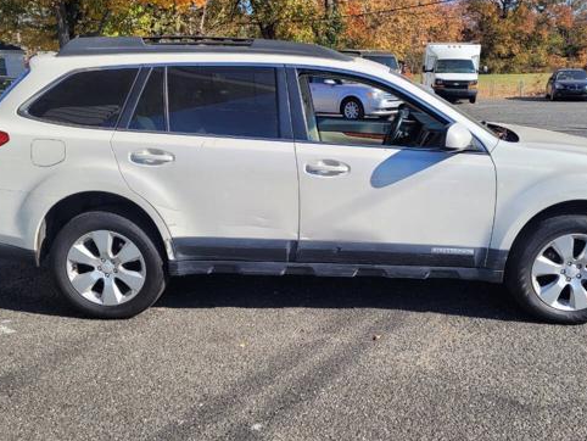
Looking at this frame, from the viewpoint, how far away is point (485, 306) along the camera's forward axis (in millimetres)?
4408

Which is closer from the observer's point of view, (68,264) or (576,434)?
(576,434)

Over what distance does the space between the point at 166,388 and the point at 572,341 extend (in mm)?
2482

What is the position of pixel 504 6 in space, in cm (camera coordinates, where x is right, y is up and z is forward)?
(2234, 2261, 6462)

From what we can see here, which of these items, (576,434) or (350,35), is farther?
(350,35)

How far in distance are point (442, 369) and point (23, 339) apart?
260 cm

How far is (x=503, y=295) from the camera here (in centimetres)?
461

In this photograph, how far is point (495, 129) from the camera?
15.8ft

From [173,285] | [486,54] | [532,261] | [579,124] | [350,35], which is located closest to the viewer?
[532,261]

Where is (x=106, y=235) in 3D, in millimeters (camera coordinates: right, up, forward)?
(-1232, -100, 4141)

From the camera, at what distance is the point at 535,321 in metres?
4.13

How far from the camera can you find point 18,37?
22726mm

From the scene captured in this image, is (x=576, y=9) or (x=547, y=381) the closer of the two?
(x=547, y=381)

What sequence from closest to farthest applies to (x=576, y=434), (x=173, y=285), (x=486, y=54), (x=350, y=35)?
1. (x=576, y=434)
2. (x=173, y=285)
3. (x=350, y=35)
4. (x=486, y=54)

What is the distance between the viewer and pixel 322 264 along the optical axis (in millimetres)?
4139

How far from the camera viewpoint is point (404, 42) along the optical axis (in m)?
37.0

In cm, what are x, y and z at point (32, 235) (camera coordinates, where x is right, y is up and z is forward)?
(-174, -10, 420)

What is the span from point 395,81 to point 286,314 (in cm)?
175

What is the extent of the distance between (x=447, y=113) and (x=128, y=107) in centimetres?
211

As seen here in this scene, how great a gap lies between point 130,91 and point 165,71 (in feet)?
0.87

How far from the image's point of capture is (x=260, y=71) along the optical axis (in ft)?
13.5

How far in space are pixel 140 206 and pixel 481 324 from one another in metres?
2.39

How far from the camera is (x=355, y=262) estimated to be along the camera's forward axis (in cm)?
410
